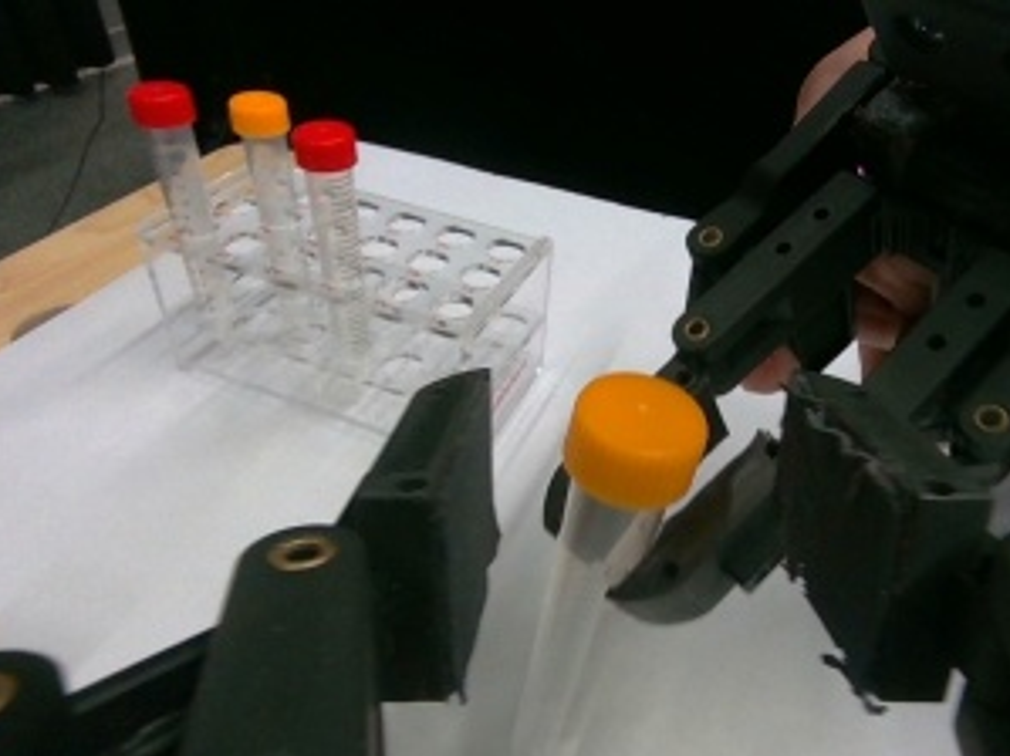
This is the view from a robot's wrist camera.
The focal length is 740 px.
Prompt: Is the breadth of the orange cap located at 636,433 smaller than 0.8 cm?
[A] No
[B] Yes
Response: [A]

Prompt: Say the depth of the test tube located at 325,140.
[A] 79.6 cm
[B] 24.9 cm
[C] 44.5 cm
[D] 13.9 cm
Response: [B]

